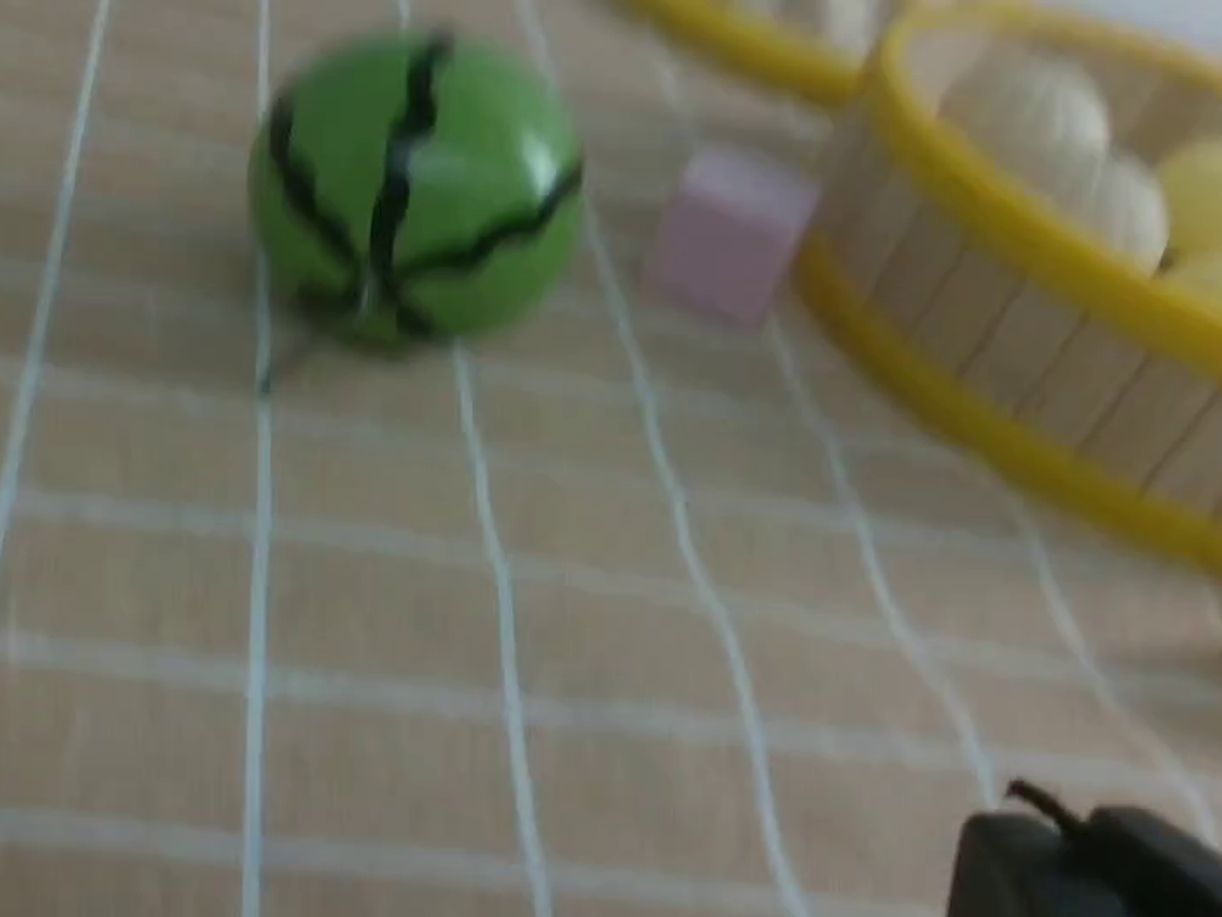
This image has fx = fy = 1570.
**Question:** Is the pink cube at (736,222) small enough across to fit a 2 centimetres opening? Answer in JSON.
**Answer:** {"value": false}

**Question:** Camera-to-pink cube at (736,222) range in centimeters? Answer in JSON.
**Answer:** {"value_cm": 41.0}

